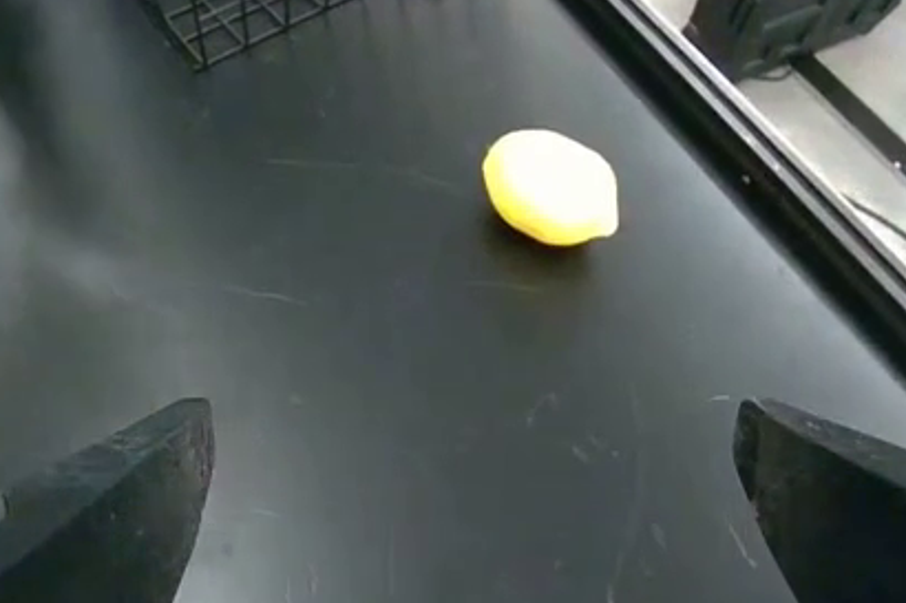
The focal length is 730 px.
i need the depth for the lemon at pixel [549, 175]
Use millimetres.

338 mm.

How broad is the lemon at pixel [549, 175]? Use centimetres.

6.1 cm.

